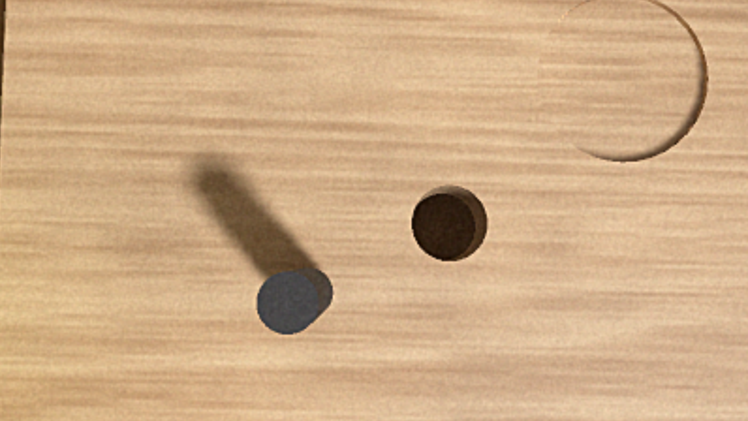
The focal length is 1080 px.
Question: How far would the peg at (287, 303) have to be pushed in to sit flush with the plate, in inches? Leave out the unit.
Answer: 2.2

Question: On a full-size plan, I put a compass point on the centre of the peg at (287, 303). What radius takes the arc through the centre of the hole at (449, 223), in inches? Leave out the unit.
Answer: 1.5

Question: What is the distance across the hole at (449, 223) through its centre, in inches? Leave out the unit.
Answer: 0.7

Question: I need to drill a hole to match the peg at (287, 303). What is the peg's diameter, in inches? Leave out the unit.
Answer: 0.5

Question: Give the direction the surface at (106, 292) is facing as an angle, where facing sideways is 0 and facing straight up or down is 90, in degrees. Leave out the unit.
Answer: 90

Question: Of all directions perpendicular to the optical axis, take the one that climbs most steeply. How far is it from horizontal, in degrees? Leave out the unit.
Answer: 2

